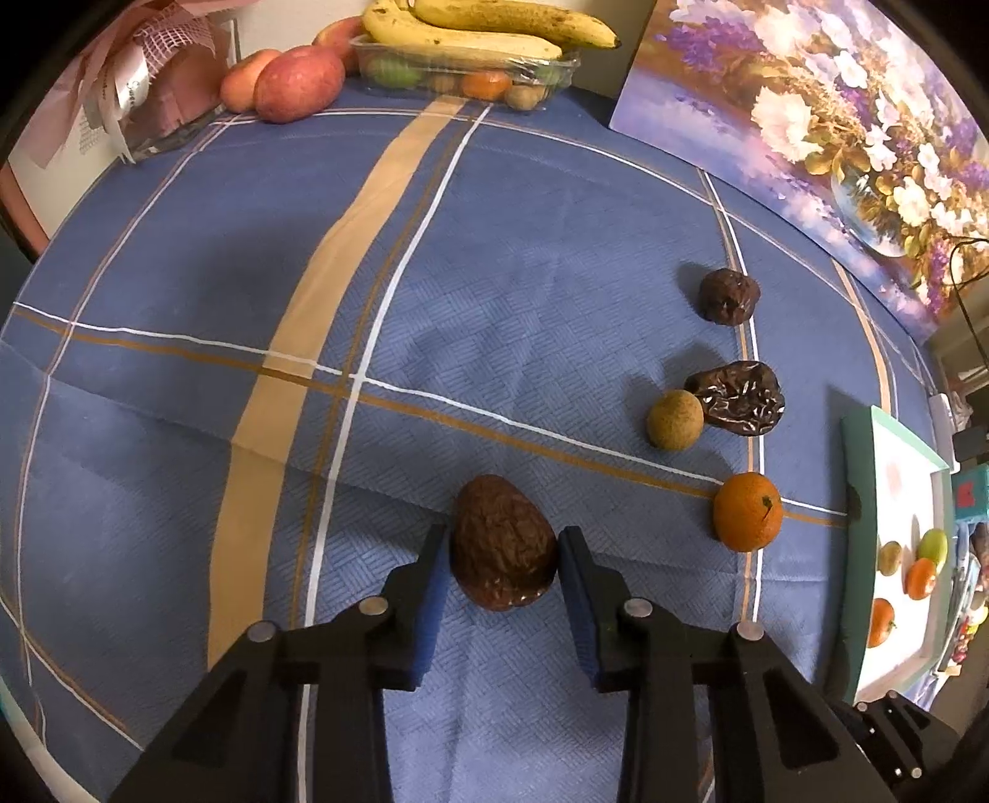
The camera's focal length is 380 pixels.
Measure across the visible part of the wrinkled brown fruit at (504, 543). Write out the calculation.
Actual size ≈ 4.1 cm
Opposite edges: (495, 611), (513, 485)
Apparent size = √((513 - 495)² + (611 - 485)²) = 127 px
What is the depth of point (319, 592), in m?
0.119
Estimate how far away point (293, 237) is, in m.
0.156
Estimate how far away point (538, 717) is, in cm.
11.8
